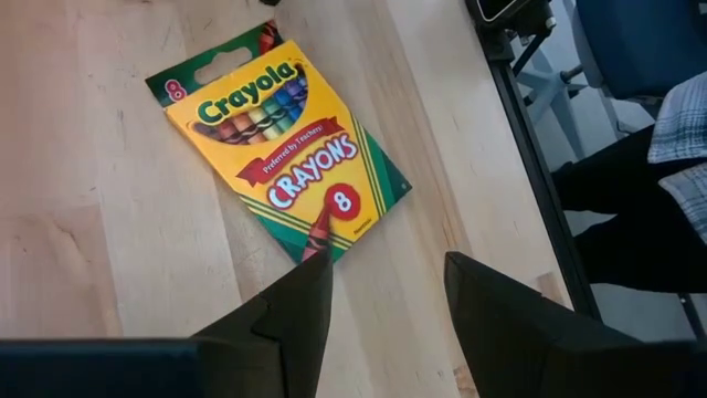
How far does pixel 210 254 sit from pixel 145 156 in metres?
0.049

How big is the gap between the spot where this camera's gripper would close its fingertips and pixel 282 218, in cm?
6.4

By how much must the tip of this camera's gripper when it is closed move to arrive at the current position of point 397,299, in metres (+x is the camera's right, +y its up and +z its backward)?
(0.010, -0.029, -0.067)

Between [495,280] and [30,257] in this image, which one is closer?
[495,280]

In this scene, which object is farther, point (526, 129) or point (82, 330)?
point (526, 129)

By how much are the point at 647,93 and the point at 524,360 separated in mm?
1183

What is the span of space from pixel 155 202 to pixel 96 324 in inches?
1.93

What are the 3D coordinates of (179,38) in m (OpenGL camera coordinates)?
(-0.082, 0.077, -0.165)

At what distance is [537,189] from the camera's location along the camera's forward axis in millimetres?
231

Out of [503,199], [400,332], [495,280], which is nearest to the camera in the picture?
[495,280]

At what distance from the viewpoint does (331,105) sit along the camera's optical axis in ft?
0.585

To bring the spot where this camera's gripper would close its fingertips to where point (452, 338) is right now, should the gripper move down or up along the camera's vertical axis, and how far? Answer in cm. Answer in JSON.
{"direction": "down", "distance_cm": 5.1}

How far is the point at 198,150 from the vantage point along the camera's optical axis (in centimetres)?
15.4

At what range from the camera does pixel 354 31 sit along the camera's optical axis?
205mm

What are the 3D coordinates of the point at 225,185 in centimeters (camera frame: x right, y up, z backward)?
(-5.8, 0.8, -15.8)

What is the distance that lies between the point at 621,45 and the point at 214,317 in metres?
1.195

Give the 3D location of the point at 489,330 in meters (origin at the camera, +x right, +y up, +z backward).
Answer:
(0.029, -0.028, -0.077)

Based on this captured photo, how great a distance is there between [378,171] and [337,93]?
0.049 m

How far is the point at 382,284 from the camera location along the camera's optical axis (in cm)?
17.6

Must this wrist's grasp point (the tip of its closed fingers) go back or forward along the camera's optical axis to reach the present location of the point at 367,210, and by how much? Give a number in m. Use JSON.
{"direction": "forward", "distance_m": 0.062}

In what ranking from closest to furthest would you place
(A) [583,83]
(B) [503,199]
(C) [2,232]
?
(C) [2,232] < (B) [503,199] < (A) [583,83]

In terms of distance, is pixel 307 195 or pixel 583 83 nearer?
pixel 307 195

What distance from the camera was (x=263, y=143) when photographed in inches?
6.32

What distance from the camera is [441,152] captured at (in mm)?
208

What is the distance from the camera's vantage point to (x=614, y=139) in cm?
157.6

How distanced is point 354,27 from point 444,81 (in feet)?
0.210

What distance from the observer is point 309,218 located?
16.0 cm
